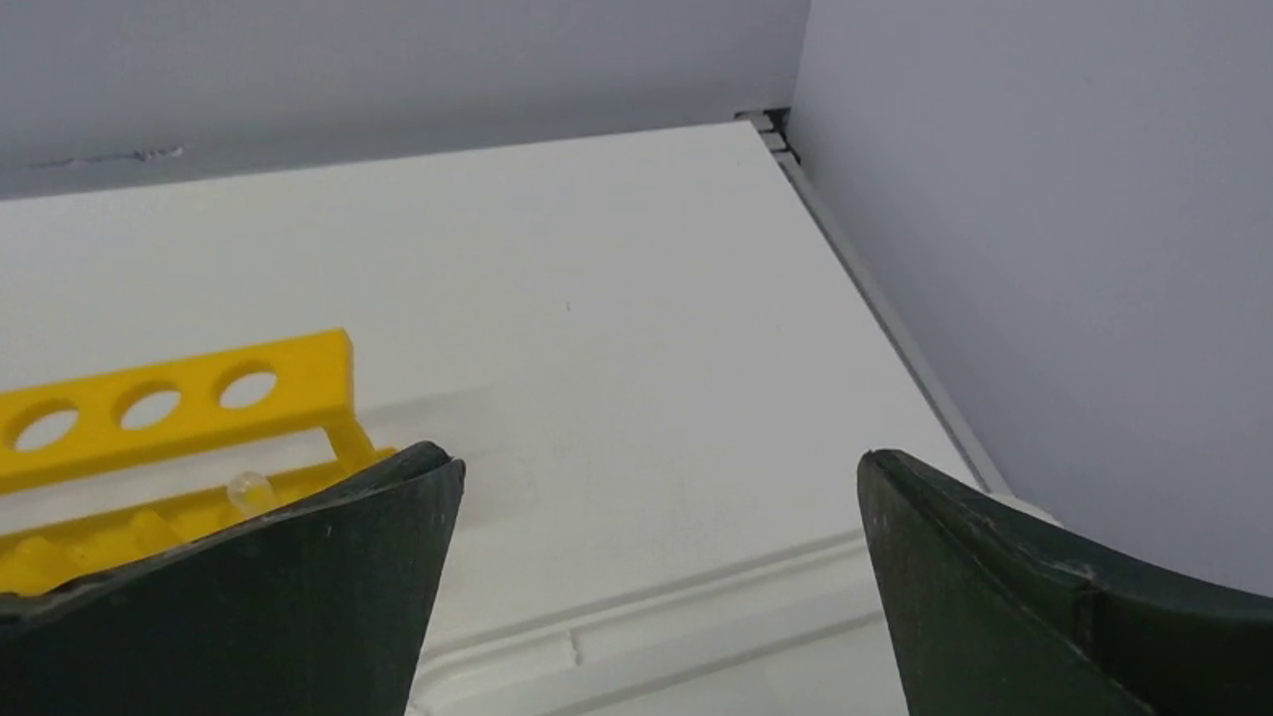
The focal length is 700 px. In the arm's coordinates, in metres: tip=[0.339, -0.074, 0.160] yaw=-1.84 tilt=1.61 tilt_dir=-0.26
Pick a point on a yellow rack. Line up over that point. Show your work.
Yellow rack: at (44, 556)
Where the gripper would land: (649, 700)
Error right in the picture ≈ -0.247 m
Error up in the picture ≈ 0.046 m
Picture right, in the arm's axes = (cos(yaw), sin(yaw)) = (cos(-1.84), sin(-1.84)) = (-0.266, -0.964)
Picture up, in the arm's axes = (-sin(yaw), cos(yaw)) = (0.964, -0.266)
Move = error right × picture right + error up × picture up = -0.247 × (-0.266, -0.964) + 0.046 × (0.964, -0.266) = (0.110, 0.226) m
Target = tip + move = (0.339, -0.074) + (0.110, 0.226) = (0.449, 0.152) m
Distance to move = √(0.110² + 0.226²) = 0.251 m
Lined up before moving (within 0.02 m)? 0.251 ≥ 0.02, so no
